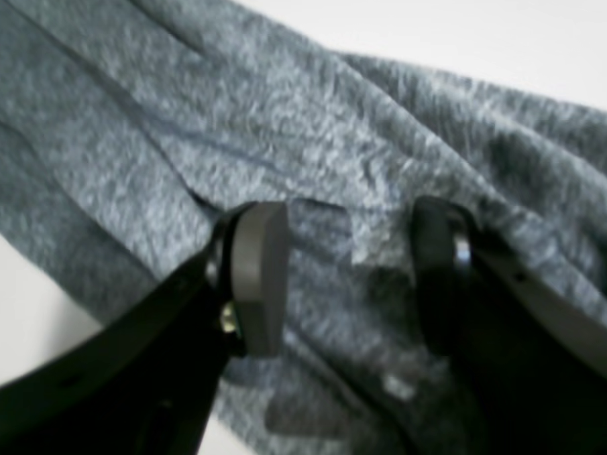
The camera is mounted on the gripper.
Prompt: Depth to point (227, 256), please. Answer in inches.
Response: About 3.4 inches

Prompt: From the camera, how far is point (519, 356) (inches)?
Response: About 2.6 inches

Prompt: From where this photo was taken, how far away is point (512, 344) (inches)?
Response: About 2.6 inches

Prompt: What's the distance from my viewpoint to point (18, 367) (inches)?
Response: About 6.6 inches

